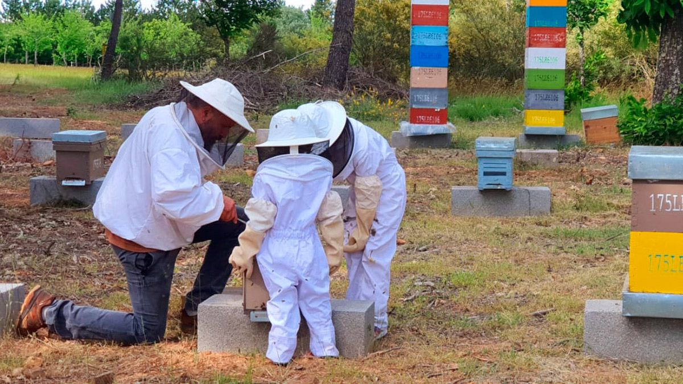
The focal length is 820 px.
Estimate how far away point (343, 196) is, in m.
8.008
